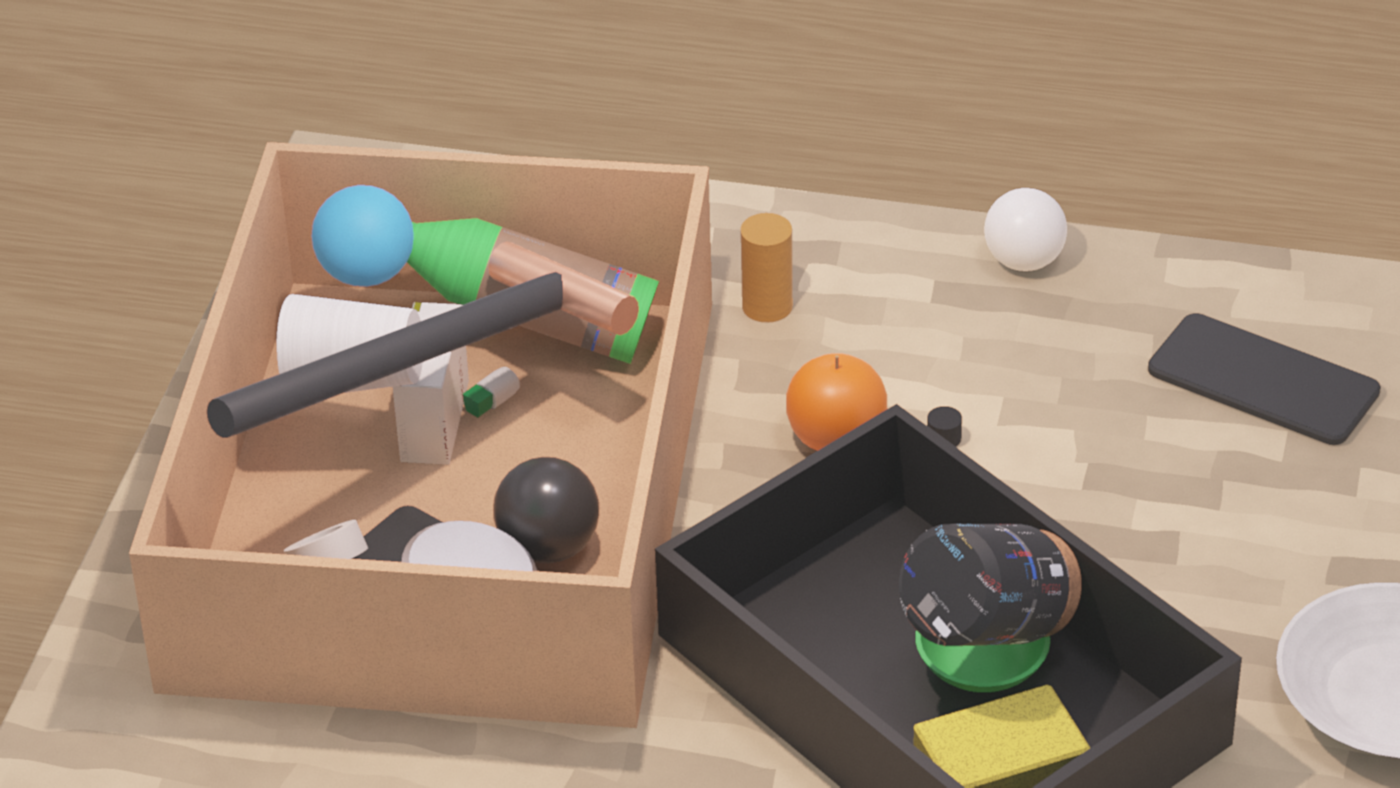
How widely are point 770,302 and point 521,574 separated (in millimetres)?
407

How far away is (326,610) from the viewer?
2174 mm

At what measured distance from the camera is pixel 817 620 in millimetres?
2272

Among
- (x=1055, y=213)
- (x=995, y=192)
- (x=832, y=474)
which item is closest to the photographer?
(x=832, y=474)

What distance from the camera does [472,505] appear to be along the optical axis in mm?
2357

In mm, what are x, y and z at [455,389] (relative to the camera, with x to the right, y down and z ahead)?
(-161, -3, 2394)

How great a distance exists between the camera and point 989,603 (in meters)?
2.133

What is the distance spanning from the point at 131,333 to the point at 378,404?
124.6 centimetres

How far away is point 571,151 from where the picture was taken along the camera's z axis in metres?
3.831

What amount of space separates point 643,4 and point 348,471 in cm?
171.9

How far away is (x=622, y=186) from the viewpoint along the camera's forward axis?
2437 mm

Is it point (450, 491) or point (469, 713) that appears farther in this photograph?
point (450, 491)

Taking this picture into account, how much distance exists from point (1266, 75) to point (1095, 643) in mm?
1769

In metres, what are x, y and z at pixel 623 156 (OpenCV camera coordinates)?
(-0.080, -0.249, 3.822)

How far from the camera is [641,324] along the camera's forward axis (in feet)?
7.928

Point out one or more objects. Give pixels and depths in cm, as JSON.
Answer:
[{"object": "plug", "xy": [491, 391], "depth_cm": 241.4}, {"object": "sponge", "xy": [1003, 741], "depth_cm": 215.3}]

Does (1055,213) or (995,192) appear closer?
(1055,213)

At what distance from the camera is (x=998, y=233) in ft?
8.188
